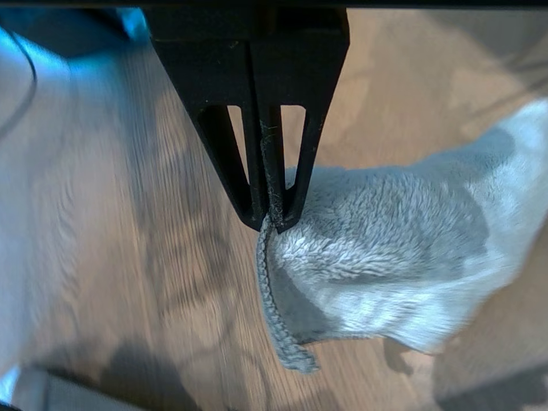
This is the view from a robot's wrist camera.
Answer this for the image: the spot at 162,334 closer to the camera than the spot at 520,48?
No.
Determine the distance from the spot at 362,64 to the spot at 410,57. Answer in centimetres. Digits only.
5.3
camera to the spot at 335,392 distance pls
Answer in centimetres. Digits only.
30.7
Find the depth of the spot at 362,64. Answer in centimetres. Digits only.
40.5
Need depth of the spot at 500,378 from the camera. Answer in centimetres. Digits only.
24.8
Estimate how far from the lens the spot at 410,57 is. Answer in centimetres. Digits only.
37.4
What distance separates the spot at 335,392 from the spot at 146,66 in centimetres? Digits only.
56.4
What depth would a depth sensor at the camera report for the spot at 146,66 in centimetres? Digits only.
62.7
